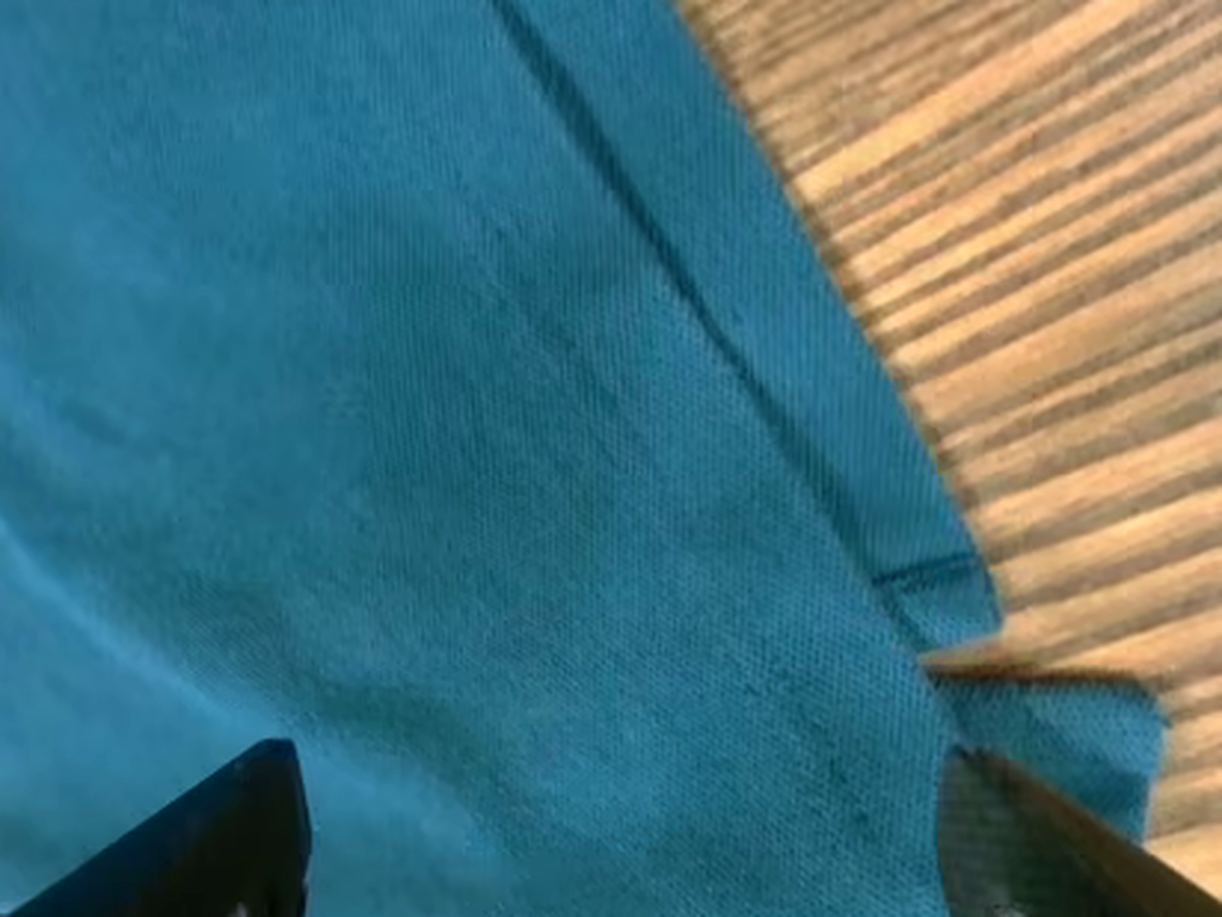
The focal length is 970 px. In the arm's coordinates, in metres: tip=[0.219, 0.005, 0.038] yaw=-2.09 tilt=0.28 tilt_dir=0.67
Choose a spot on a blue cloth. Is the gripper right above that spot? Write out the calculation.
Blue cloth: pixel (301, 396)
Going straight down, the gripper lands at: (728, 582)
Gap right in the picture ≈ -0.069 m
Gap up in the picture ≈ 0.022 m
Picture right, in the arm's axes = (cos(yaw), sin(yaw)) = (cos(-2.09), sin(-2.09)) = (-0.496, -0.868)
Picture up, in the arm's axes = (-sin(yaw), cos(yaw)) = (0.868, -0.496)
Move = gap right · picture right + gap up · picture up = -0.069 · (-0.496, -0.868) + 0.022 · (0.868, -0.496) = (0.053, 0.049) m
New position = tip + move = (0.219, 0.005) + (0.053, 0.049) = (0.272, 0.054) m
Distance to move = √(0.053² + 0.049²) = 0.072 m
Lined up (within 0.02 m)? 0.072 ≥ 0.02, so no
